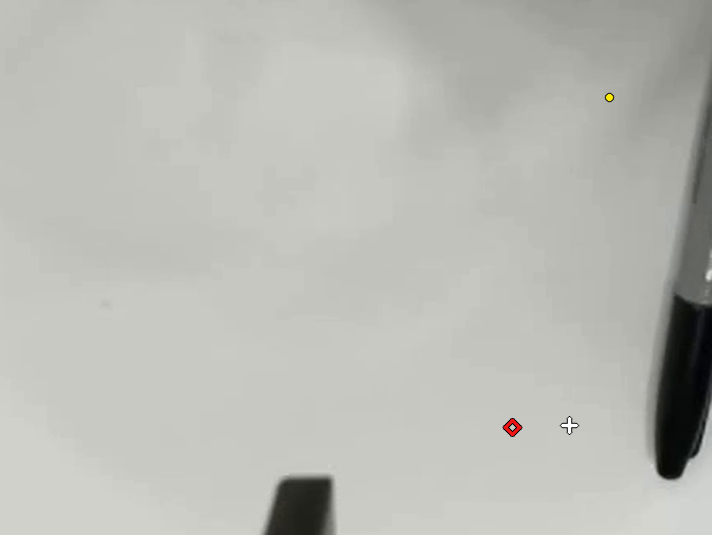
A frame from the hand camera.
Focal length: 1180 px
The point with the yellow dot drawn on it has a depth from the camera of 27.1 centimeters.
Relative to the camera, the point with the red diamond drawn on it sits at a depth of 30.5 centimeters.
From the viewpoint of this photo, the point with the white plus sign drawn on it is 30.3 centimeters away.
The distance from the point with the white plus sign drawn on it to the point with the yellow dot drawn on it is 8.5 centimeters.
